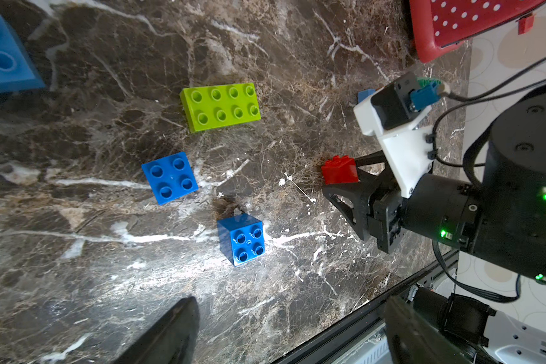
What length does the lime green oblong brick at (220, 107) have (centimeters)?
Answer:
roughly 6.5 centimeters
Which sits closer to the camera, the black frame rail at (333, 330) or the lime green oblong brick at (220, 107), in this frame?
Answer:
the lime green oblong brick
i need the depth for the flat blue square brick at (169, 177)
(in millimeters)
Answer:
roughly 168 millimeters
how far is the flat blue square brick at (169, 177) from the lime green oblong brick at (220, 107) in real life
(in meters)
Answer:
roughly 0.070 meters
